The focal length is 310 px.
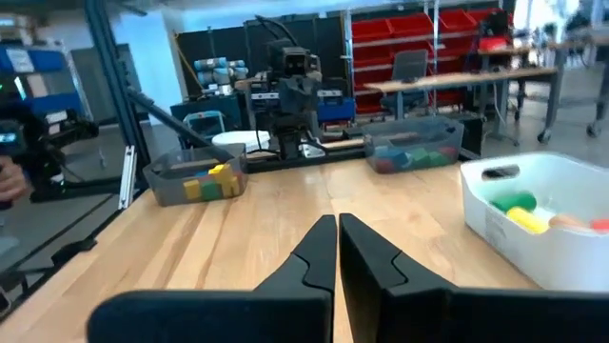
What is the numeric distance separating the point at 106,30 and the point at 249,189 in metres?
0.454

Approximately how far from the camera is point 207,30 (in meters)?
4.224

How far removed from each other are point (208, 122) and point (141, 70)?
2.356 m

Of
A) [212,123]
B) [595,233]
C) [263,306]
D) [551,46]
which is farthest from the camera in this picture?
[551,46]

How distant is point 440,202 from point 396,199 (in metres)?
0.070

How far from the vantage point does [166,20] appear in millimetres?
4327

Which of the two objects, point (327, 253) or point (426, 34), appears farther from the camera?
point (426, 34)

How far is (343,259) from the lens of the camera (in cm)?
8.9

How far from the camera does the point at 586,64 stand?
12.729 feet

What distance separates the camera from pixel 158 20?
13.724ft

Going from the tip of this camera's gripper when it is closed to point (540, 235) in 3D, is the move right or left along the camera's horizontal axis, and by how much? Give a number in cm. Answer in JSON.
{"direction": "right", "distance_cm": 21.5}

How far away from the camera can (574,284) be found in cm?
28.1

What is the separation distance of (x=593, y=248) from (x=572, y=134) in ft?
12.852

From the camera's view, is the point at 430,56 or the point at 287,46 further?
the point at 430,56

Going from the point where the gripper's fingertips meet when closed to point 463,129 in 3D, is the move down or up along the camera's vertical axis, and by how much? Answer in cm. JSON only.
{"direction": "up", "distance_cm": 11.0}

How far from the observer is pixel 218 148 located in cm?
72.8

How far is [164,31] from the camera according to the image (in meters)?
4.205

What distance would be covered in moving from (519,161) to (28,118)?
967 millimetres

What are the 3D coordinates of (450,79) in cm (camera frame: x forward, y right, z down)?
(318.9, 150.7, -97.5)

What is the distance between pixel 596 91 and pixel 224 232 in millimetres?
4557

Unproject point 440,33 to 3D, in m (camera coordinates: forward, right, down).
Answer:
(4.189, 1.840, -1.906)

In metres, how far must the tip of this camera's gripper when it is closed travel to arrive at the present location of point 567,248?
0.278

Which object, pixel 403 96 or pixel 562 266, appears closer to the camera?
pixel 562 266

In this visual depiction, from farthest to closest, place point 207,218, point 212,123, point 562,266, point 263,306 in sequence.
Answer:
point 212,123 → point 207,218 → point 562,266 → point 263,306

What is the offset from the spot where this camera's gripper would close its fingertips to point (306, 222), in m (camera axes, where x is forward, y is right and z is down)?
(0.388, -0.008, 0.060)

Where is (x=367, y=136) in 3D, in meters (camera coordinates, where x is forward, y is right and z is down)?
(0.686, 0.138, -0.082)

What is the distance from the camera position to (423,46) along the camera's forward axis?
423.9cm
